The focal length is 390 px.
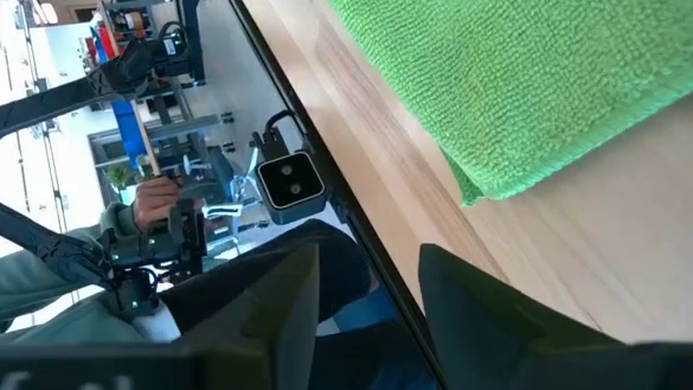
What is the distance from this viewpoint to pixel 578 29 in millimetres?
111

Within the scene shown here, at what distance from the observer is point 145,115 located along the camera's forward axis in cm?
404.2

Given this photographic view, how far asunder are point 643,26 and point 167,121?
4390 mm

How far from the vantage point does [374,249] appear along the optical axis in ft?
0.962

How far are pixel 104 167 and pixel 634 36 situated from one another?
4970 millimetres

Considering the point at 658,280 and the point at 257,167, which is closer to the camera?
the point at 658,280

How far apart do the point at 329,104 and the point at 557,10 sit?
7.31 inches

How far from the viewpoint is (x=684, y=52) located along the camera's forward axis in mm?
92

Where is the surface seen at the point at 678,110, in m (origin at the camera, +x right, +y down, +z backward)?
(0.086, -0.022, -0.100)

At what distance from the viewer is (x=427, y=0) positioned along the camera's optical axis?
6.20 inches

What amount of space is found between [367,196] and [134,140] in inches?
165.59

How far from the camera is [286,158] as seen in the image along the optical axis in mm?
311

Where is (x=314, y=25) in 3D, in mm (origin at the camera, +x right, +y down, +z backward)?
(-23, -119, -266)

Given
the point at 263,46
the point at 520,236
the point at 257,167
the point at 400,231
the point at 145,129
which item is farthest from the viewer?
the point at 145,129

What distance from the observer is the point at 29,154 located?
3984 millimetres

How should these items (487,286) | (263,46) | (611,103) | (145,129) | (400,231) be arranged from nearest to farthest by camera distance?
(487,286), (611,103), (400,231), (263,46), (145,129)

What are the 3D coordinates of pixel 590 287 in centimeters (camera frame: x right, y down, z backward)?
(8.8, 3.3, -13.9)

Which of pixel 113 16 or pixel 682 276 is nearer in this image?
pixel 682 276

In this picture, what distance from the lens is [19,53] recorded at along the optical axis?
12.826 ft

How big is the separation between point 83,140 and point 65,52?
983 millimetres

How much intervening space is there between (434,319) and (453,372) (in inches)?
0.50

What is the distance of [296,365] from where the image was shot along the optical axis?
0.071 metres

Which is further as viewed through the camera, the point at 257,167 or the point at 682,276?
the point at 257,167
